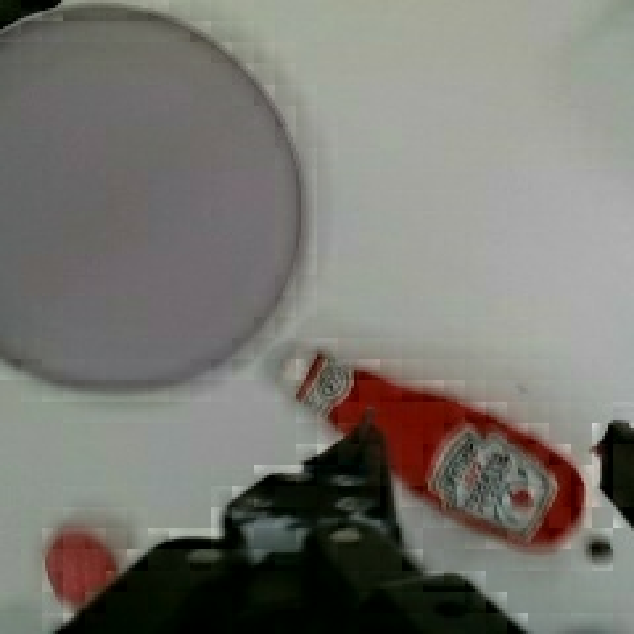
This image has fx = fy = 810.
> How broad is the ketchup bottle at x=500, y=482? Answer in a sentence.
Edge to edge, the ketchup bottle at x=500, y=482 spans 2.4 inches.
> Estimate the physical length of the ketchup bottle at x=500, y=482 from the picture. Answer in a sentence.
The actual length of the ketchup bottle at x=500, y=482 is close to 7.8 inches.
